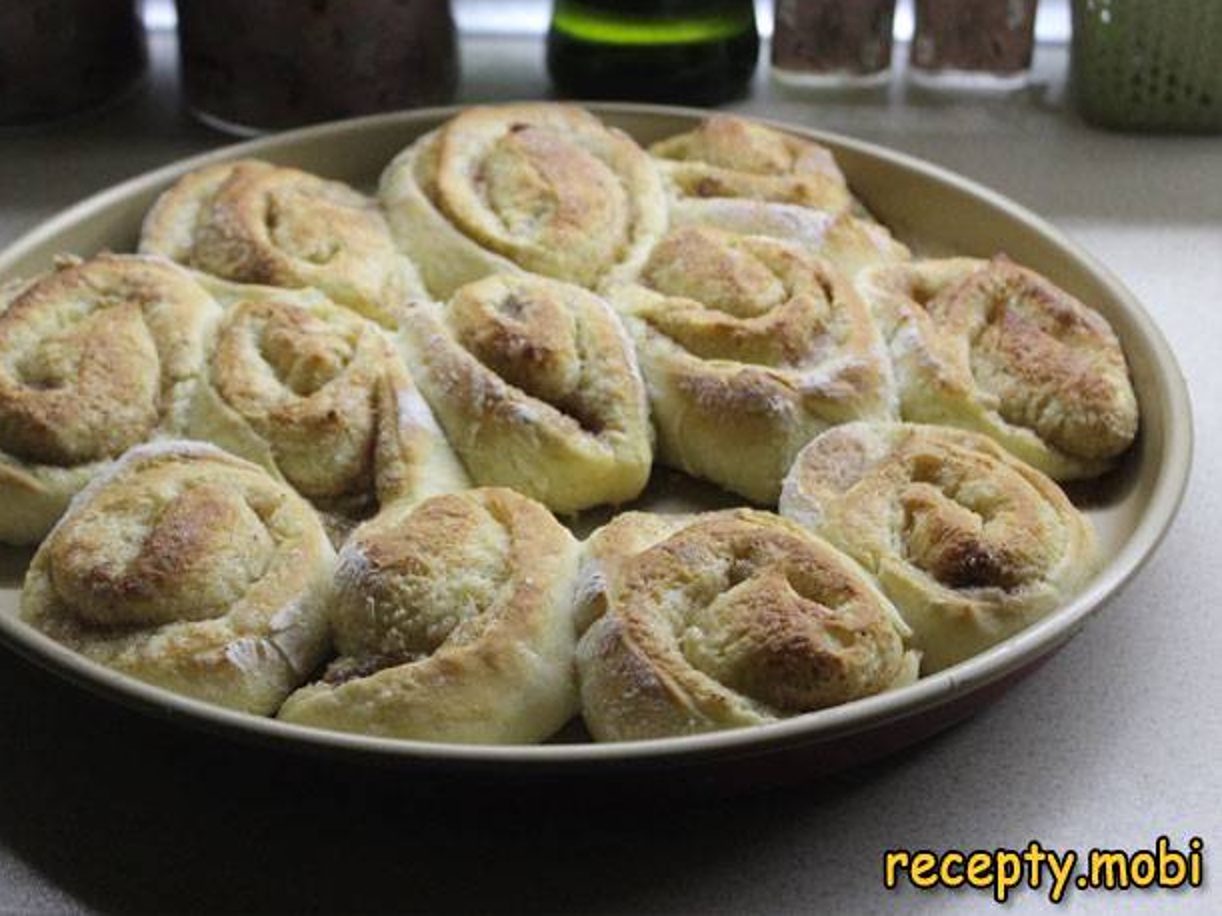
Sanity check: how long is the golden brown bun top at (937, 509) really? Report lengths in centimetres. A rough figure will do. 7
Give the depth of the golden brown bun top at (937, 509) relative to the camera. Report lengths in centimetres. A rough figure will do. 69
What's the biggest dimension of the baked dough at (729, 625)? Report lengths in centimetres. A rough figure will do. 7
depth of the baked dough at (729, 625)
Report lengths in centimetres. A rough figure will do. 66
